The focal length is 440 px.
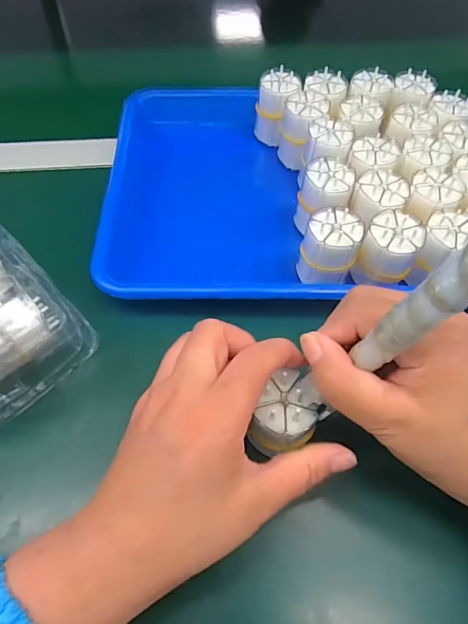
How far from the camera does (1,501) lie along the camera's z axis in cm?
26.6

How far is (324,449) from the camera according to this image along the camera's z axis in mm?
227

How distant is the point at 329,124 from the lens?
36.5cm

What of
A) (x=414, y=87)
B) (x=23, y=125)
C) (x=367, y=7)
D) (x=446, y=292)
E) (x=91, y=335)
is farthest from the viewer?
(x=367, y=7)

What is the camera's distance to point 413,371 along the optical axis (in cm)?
19.9

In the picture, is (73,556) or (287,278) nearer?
(73,556)

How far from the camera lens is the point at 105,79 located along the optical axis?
1.357 metres

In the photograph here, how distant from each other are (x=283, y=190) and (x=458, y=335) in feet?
0.908

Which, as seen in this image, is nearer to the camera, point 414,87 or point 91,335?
point 91,335

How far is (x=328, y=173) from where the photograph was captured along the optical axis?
0.334 m

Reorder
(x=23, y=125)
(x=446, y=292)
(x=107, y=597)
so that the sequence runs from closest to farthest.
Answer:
(x=446, y=292) → (x=107, y=597) → (x=23, y=125)

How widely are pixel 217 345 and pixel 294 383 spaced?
0.049 meters

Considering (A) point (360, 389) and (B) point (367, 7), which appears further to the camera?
(B) point (367, 7)

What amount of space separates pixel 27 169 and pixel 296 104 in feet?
0.919

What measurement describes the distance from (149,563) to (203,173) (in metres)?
0.341

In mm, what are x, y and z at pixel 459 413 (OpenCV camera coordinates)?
(99, 44, 192)

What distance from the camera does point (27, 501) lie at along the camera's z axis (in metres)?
0.270

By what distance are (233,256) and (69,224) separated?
0.179 metres

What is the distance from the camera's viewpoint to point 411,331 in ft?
0.580

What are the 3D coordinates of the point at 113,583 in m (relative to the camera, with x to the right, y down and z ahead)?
(-0.052, 0.118, 0.191)

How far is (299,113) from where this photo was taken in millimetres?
375

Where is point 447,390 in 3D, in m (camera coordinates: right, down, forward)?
(0.093, 0.034, 0.191)
